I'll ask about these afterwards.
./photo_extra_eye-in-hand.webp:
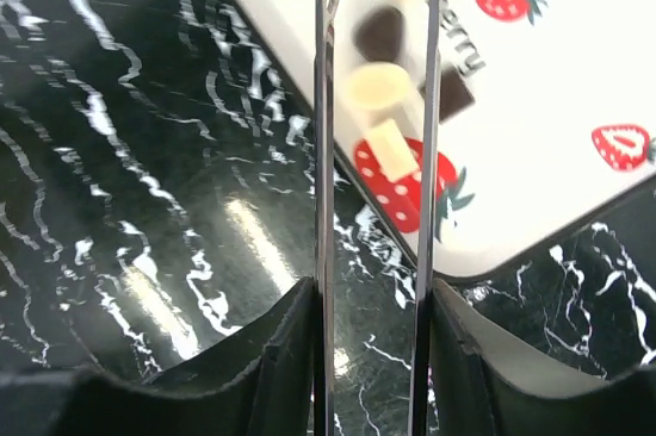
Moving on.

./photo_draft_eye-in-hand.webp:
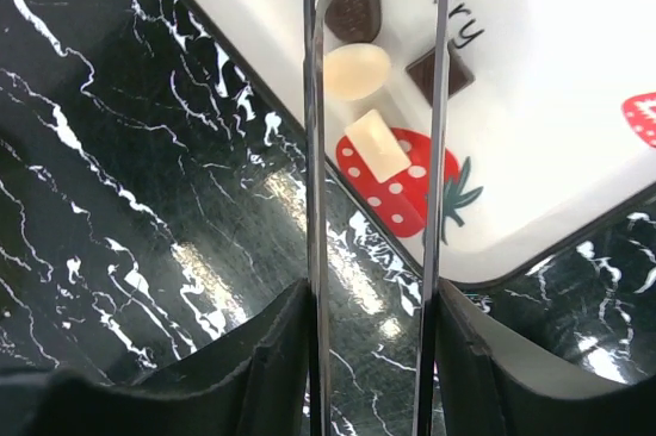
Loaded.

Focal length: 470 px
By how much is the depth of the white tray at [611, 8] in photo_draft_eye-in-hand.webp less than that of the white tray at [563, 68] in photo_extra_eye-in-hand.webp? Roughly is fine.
63 mm
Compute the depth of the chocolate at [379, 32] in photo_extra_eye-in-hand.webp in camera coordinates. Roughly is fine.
285 mm
